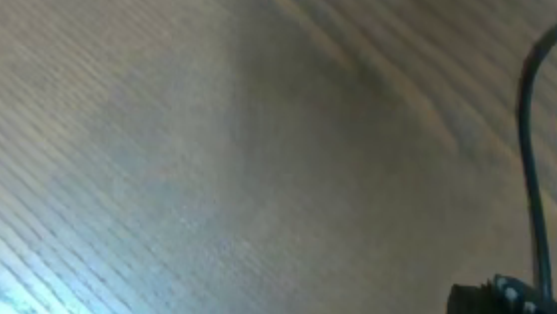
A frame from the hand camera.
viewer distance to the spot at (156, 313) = 303 mm
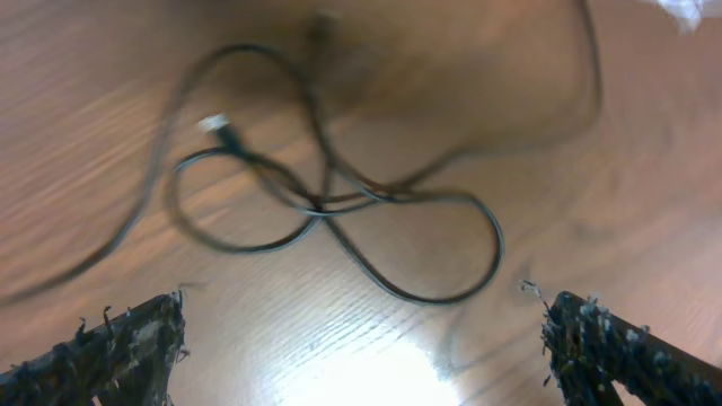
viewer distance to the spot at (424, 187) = 313 mm
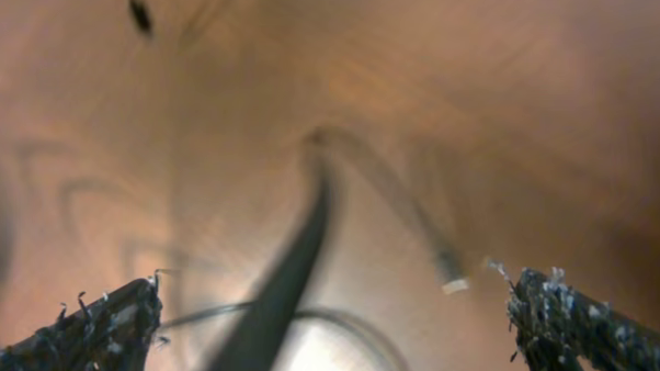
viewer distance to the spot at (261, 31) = 356 mm
